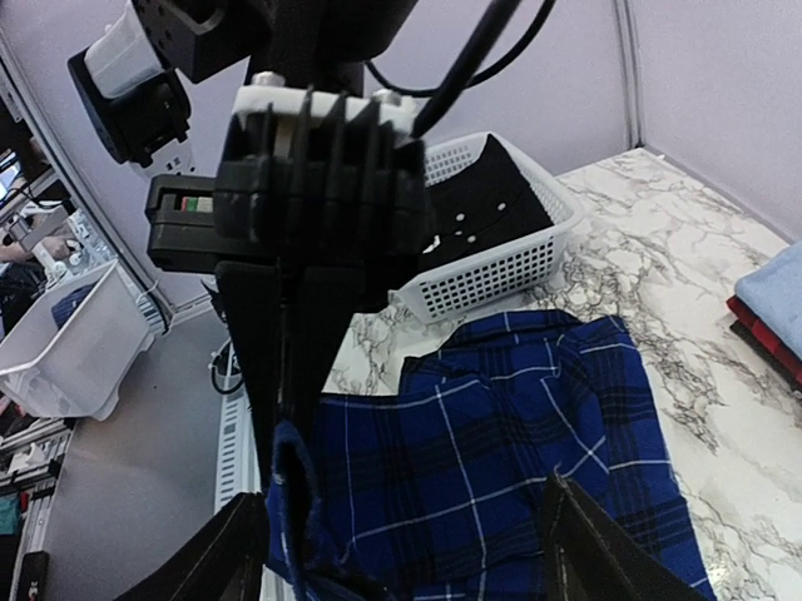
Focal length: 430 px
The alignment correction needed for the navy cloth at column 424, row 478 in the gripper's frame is 3.1 centimeters right and 22.4 centimeters down.
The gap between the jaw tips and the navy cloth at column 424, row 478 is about 30.1 centimeters.
